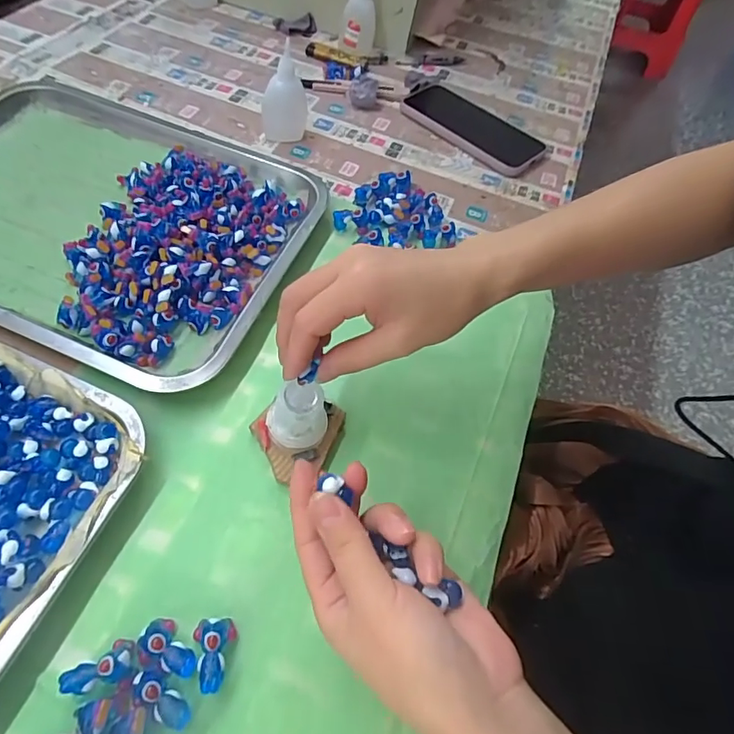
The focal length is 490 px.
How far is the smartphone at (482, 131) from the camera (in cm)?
55.0
